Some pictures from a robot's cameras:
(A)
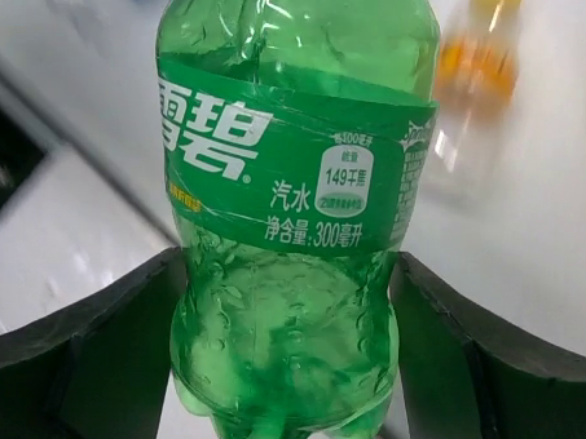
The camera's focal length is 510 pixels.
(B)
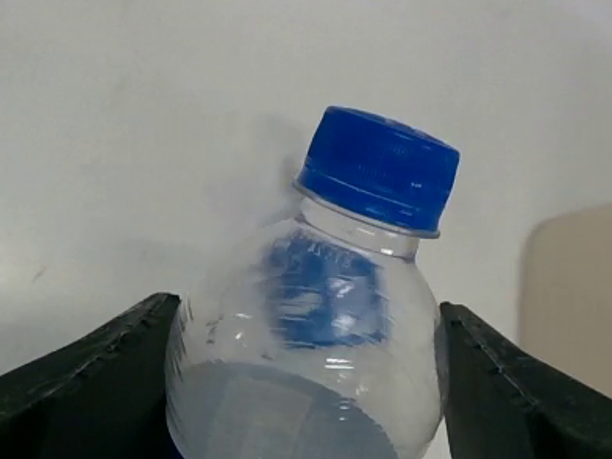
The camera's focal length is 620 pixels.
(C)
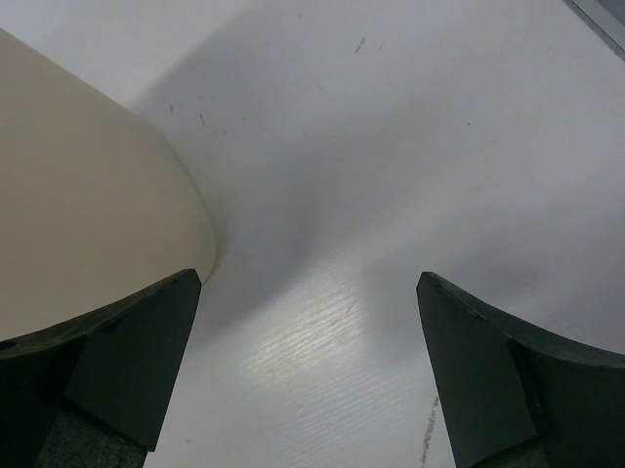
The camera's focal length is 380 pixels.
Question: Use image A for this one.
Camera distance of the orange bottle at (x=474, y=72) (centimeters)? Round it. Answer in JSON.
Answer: {"estimate_cm": 33}

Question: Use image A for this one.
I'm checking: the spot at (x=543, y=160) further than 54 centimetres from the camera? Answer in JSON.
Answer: {"estimate": false}

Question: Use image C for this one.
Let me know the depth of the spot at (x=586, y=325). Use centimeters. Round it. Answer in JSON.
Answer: {"estimate_cm": 22}

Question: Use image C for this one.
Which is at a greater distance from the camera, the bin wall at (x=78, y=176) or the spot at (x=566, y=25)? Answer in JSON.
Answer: {"estimate": "spot at (x=566, y=25)"}

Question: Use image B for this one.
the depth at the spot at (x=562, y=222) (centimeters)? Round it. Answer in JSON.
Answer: {"estimate_cm": 45}

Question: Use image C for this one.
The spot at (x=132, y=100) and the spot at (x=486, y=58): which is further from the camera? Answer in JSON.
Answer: {"estimate": "spot at (x=132, y=100)"}

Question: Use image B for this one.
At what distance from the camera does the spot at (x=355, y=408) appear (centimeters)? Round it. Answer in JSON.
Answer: {"estimate_cm": 11}

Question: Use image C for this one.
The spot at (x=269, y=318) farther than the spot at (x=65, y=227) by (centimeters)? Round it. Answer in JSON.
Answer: {"estimate_cm": 12}

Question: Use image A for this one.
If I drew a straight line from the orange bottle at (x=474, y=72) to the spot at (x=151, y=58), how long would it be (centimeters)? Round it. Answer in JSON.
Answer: {"estimate_cm": 25}

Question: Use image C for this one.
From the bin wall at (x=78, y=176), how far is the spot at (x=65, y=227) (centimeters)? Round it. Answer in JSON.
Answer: {"estimate_cm": 3}

